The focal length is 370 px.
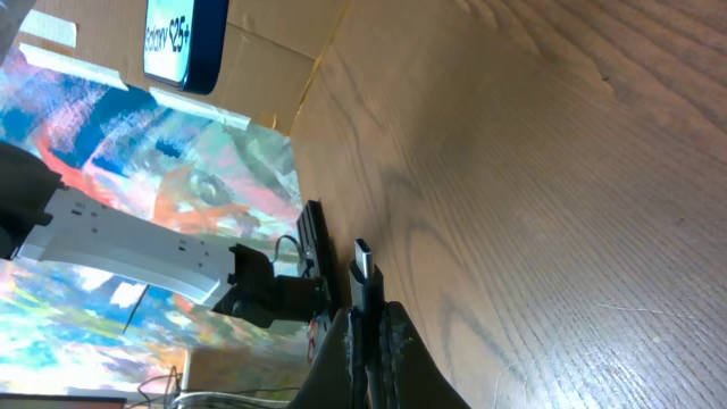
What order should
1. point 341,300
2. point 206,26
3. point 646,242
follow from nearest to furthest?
point 206,26 → point 646,242 → point 341,300

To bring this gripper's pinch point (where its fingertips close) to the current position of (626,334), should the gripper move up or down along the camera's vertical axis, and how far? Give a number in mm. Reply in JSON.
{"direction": "down", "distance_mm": 44}

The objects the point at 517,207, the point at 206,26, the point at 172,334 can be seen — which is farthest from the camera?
the point at 172,334

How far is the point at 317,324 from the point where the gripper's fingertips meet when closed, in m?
0.440

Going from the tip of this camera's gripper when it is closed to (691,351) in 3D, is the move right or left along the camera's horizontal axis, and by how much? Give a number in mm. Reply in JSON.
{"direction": "right", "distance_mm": 174}

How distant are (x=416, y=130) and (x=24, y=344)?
166.8 cm

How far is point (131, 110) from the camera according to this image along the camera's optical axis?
863mm

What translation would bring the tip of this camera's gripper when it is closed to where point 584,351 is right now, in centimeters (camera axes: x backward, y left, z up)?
(-14.1, -14.5, -6.1)

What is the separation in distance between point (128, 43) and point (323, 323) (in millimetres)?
711

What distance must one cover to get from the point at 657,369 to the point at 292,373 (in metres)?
1.606

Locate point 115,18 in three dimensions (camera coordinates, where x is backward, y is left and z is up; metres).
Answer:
(-0.734, 0.493, 0.370)

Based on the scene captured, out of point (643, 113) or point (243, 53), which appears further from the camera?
point (243, 53)

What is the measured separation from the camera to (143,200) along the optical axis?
3.350ft

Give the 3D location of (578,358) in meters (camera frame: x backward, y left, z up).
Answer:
(-0.238, -0.142, -0.101)

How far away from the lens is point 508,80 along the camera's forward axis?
0.346 metres

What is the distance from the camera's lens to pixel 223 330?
150.0 centimetres

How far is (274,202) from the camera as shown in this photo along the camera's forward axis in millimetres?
1123

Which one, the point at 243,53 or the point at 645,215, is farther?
the point at 243,53

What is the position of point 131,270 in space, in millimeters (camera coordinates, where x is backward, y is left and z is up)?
(-382, 239, -71)

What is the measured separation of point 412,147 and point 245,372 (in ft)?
4.639

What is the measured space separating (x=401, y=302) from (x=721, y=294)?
0.270 metres

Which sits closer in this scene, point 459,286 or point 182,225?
point 459,286

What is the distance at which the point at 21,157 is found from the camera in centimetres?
35.5

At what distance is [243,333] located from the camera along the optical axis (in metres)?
1.546

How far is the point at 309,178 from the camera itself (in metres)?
0.753

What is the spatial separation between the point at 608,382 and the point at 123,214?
45.3 cm

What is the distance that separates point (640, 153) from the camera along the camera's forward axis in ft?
0.767
